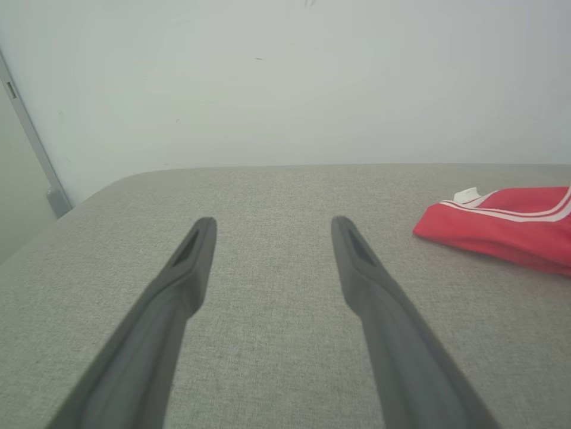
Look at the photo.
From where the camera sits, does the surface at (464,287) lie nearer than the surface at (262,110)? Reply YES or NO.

YES

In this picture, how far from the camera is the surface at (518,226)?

~24.9 centimeters

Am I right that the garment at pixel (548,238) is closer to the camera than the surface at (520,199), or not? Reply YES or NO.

YES

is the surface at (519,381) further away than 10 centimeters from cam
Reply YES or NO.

YES

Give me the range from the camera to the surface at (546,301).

~22.6 centimeters

